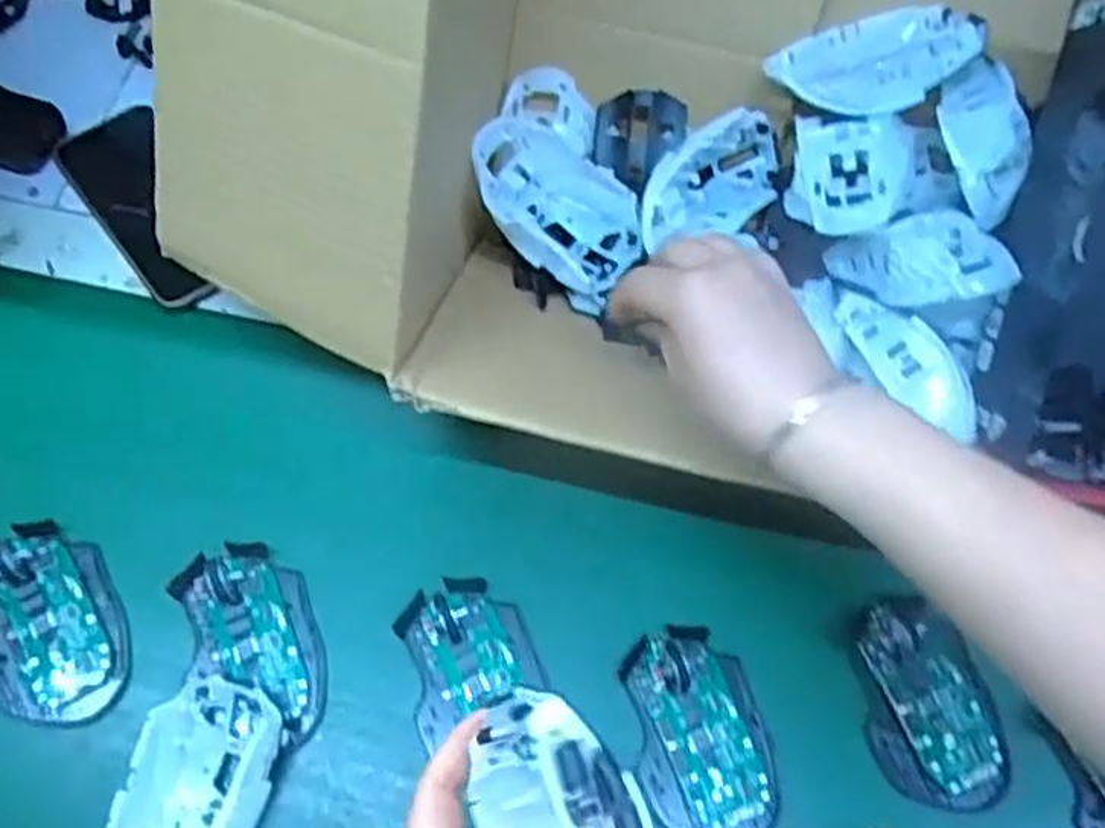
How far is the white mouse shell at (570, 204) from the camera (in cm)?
55.5
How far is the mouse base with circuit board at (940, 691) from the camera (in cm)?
51.6
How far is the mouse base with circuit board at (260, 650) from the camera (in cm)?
51.7
